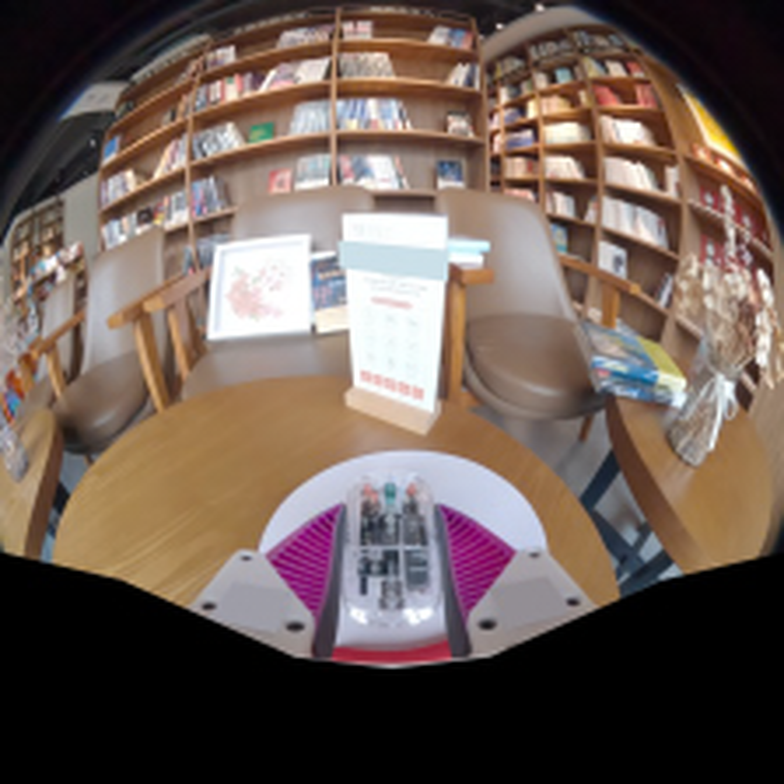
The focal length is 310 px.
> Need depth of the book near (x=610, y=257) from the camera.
167.5 centimetres.
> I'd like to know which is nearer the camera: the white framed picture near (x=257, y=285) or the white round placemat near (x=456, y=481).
The white round placemat.
